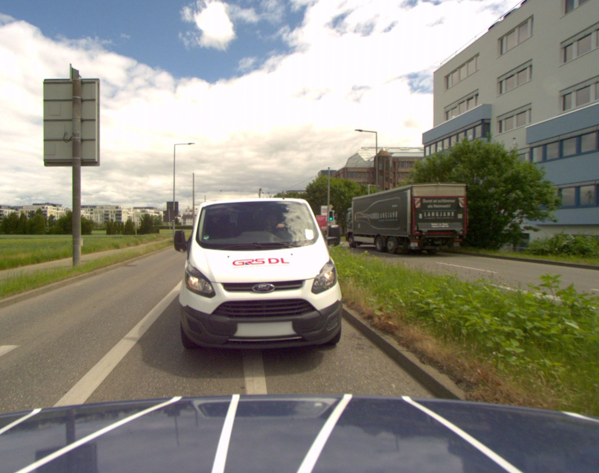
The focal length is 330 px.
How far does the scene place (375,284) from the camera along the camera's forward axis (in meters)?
6.80

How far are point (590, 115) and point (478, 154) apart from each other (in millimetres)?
12383

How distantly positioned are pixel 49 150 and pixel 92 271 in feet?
17.9

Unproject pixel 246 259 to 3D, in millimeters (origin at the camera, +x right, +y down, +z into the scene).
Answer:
(-654, 270, 3844)

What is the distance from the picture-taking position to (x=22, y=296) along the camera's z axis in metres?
6.58

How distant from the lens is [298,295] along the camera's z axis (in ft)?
11.3

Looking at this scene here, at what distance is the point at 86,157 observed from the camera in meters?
11.5

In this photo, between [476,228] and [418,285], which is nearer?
[418,285]

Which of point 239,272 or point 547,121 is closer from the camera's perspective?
point 239,272

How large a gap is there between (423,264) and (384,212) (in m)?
5.24

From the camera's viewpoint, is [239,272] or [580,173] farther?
[580,173]

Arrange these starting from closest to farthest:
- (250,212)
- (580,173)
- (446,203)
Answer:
(250,212) → (446,203) → (580,173)

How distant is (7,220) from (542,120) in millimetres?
86403

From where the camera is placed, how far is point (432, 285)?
683cm

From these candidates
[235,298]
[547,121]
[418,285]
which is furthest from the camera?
[547,121]

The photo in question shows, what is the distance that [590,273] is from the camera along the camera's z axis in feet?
41.8

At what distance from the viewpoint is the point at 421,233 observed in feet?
52.1

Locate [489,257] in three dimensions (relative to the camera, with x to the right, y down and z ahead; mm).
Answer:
(8258, 923, 16969)

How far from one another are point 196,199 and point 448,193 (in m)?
47.2

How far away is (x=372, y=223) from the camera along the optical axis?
2078cm

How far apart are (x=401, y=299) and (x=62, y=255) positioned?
24.0 meters

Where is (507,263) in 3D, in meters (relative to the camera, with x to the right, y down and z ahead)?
(8.20, 1.08, 15.47)

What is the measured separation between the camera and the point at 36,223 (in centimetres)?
6067
